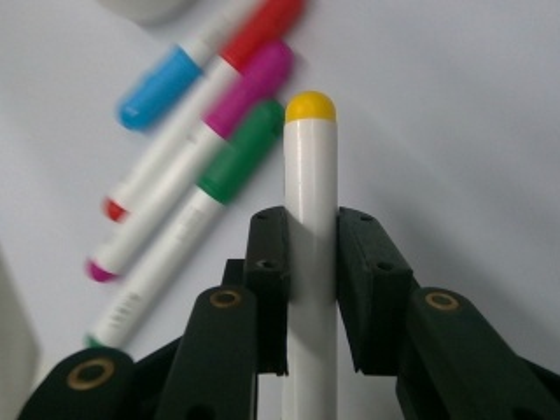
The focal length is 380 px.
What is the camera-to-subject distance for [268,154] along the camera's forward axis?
0.166 meters

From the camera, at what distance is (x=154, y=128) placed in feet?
0.632

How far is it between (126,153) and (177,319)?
0.298 feet

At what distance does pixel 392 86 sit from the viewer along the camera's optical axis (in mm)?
153

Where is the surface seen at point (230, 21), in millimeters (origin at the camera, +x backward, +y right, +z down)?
(-175, -23, -87)

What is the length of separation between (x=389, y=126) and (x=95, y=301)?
0.159 metres

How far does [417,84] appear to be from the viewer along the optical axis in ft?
0.491

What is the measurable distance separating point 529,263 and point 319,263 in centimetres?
8.0

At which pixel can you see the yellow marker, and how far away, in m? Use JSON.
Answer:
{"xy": [308, 158], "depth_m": 0.093}

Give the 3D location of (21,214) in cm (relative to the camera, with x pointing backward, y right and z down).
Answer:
(-21.7, -15.0, 0.3)

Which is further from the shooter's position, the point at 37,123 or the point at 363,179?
the point at 37,123

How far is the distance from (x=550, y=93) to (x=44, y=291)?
0.799 feet

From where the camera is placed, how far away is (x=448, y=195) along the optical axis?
5.43 inches

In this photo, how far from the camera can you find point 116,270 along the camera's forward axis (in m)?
0.174

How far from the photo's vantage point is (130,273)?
0.590 feet

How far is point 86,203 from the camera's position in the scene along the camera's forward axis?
200 mm

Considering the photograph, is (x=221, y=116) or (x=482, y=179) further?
(x=221, y=116)
